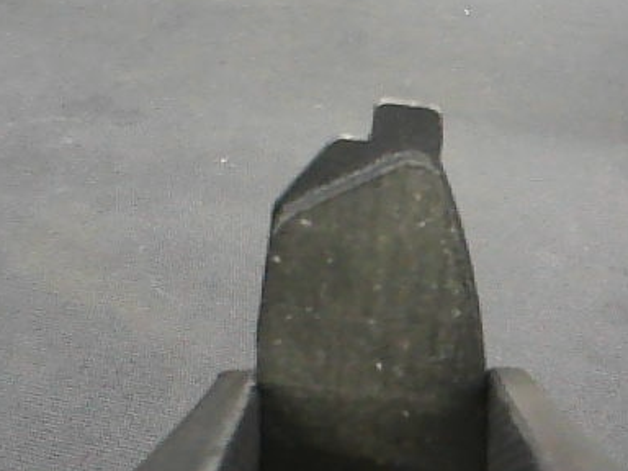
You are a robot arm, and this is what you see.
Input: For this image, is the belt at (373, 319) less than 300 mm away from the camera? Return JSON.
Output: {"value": true}
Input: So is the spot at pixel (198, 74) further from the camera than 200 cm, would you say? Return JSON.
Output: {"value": false}
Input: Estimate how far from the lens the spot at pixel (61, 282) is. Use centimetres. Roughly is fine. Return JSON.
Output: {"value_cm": 51}
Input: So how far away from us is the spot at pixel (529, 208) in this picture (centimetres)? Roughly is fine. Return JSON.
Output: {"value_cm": 60}
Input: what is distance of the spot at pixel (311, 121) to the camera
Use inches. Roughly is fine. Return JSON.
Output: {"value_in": 27}
